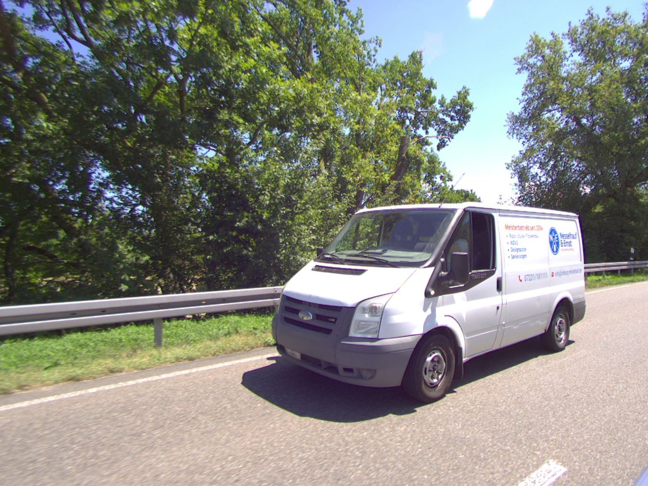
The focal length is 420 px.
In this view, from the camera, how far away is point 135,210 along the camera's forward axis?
35.5 ft

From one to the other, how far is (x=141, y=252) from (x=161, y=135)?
8.76ft

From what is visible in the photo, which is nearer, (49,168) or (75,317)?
(75,317)

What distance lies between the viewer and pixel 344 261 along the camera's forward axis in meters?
4.97

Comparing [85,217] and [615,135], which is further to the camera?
[615,135]

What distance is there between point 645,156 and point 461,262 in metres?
27.5

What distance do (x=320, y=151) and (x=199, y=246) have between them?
11.4ft

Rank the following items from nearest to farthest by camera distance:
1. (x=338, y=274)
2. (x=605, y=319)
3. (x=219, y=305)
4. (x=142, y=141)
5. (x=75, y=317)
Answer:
(x=338, y=274) < (x=75, y=317) < (x=219, y=305) < (x=605, y=319) < (x=142, y=141)

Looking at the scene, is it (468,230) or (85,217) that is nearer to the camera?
(468,230)

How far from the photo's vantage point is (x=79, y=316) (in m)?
5.31

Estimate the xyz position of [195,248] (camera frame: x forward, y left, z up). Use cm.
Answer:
(1036, 313, -13)

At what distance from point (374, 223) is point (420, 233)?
881mm

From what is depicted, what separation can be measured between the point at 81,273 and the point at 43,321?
4.61m

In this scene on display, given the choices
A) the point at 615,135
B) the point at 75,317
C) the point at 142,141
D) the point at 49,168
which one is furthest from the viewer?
the point at 615,135

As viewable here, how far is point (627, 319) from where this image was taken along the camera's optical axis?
25.9 ft

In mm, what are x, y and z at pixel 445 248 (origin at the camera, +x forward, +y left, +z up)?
(4491, -1328, -57)

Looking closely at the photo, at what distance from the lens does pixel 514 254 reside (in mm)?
4832

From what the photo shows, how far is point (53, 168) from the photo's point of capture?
981 centimetres

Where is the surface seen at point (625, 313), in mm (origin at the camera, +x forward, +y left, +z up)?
(8499, -6344, -1425)

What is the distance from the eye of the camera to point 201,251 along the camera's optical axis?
10369 millimetres

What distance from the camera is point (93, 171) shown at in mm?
10100

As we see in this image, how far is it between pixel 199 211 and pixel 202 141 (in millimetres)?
1674

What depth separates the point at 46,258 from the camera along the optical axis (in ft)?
45.5
